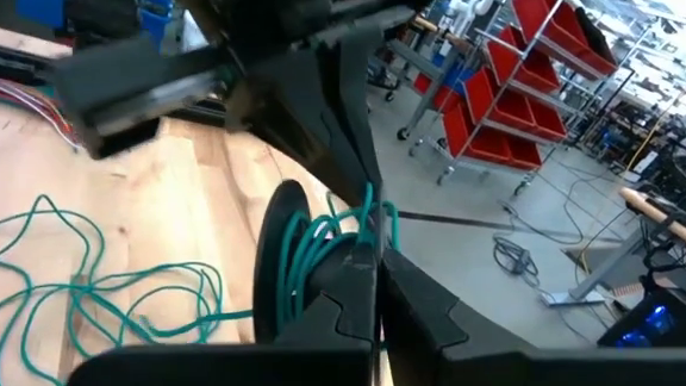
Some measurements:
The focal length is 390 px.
what's the real distance point (504, 72) to point (16, 219)
Answer: 297.9 cm
What is the depth value of point (168, 119)?
Answer: 60.0 cm
Of point (142, 288) and point (624, 329), which one is farther from the camera?
Answer: Point (624, 329)
distance from camera to point (504, 72)?
Answer: 278.0 cm
Give the depth of point (490, 0) relative to the camera.
Answer: 303.3 cm
What's nearer the camera in this picture, point (338, 328) or point (16, 219)?
Answer: Point (338, 328)
